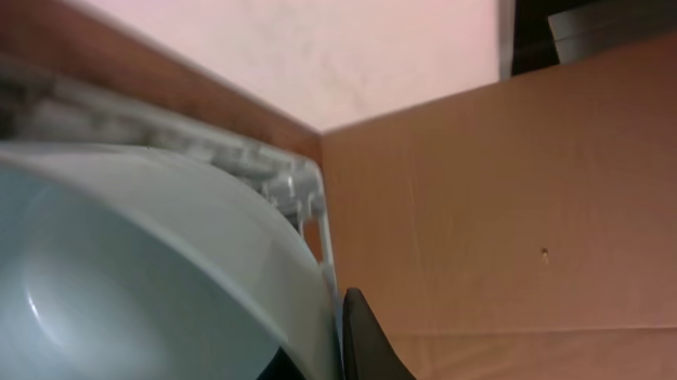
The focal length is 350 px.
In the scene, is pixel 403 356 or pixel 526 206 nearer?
pixel 526 206

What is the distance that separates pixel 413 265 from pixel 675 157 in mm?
406

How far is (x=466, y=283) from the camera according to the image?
58.4cm

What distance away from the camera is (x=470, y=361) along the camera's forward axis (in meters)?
0.567

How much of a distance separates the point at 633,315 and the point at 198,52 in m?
0.669

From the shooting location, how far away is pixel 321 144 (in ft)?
2.434

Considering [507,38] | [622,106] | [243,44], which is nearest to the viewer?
[243,44]

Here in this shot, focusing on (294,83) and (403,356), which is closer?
(294,83)

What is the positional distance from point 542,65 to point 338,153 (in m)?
0.387

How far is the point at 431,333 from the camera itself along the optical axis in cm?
59.8

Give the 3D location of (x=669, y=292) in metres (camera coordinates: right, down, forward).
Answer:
(0.447, 0.139, 0.472)

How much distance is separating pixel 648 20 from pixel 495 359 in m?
0.564

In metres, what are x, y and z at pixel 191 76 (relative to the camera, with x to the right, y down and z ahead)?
(-0.184, -0.142, 0.436)

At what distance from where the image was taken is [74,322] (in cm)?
11.4

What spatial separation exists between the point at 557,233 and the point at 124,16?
2.054 feet

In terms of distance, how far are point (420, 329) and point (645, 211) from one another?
377 mm

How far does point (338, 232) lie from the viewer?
0.697 m

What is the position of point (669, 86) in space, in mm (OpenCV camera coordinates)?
(475, -149, 502)

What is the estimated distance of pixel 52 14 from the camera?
298 millimetres

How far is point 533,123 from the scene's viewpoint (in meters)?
0.571

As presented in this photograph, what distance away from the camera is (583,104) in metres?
0.544

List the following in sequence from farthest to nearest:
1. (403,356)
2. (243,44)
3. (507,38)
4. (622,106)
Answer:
1. (403,356)
2. (622,106)
3. (507,38)
4. (243,44)
